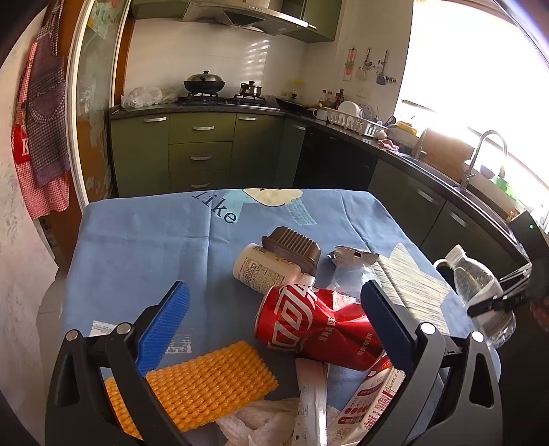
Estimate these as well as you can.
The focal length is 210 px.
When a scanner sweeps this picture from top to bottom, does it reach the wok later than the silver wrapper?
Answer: no
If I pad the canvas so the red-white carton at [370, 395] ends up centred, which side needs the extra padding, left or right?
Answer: right
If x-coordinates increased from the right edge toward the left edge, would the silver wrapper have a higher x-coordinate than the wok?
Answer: no
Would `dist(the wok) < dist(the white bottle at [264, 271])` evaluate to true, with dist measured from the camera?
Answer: no
